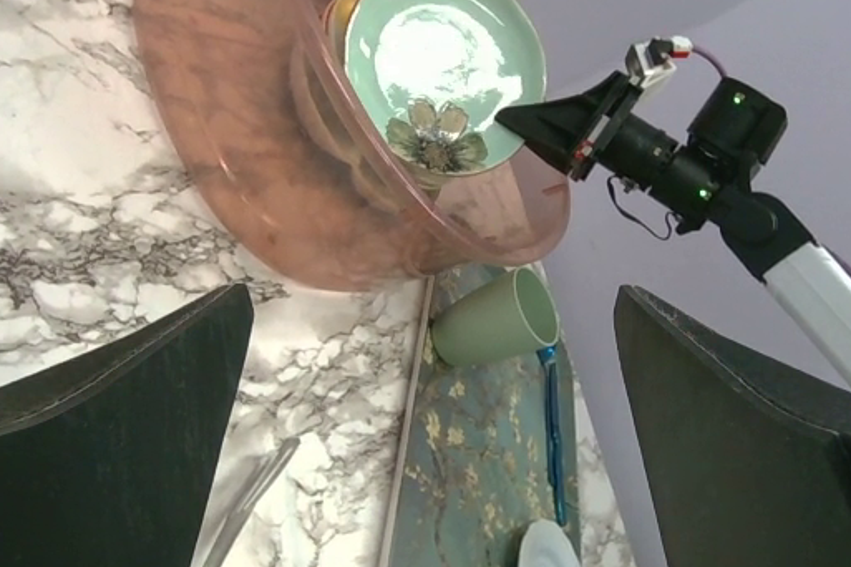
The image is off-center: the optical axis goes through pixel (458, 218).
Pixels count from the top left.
Compute the position of the small green cup relative to the camera in inches. Axis convention: x right, y down, z forward. -> (1.7, 3.5, 22.6)
